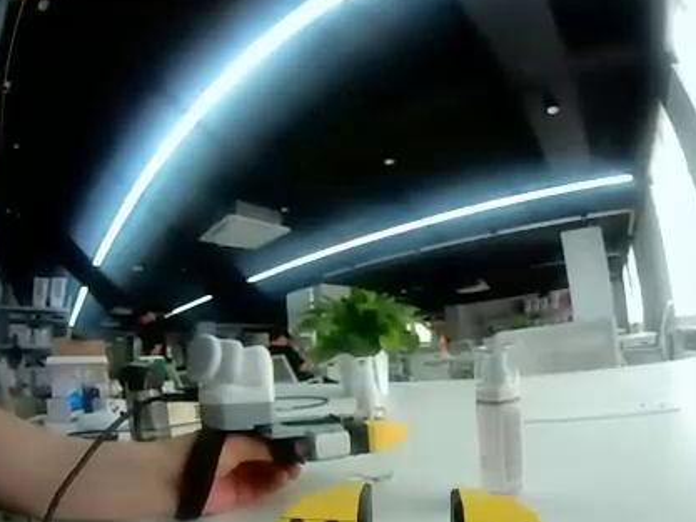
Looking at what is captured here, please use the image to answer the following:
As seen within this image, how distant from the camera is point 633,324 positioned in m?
3.686

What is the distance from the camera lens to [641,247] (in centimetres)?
334.5

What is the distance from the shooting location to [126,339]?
5081 mm

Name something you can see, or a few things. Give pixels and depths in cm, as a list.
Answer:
- white tube bottle [499,417]: 21.6 cm
- potted plant [358,324]: 93.3 cm

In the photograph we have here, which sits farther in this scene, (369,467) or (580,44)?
(580,44)

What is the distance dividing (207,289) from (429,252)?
352.9 centimetres

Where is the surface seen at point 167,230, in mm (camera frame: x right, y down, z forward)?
(-2284, -452, 4059)

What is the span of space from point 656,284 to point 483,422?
4.218 meters

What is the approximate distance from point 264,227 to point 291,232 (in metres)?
0.407

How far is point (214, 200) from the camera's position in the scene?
11.977 ft

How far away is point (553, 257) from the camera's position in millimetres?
4569

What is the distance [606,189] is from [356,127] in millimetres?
2919

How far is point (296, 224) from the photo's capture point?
13.830ft

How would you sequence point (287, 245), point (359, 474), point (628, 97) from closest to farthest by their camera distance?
point (359, 474) → point (628, 97) → point (287, 245)

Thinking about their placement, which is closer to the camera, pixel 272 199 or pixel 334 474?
pixel 334 474

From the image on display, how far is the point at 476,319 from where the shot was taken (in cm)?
474.9

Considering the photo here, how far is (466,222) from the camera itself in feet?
13.828

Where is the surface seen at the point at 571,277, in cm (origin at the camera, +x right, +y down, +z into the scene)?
(293.9, 14.0, 404.0)
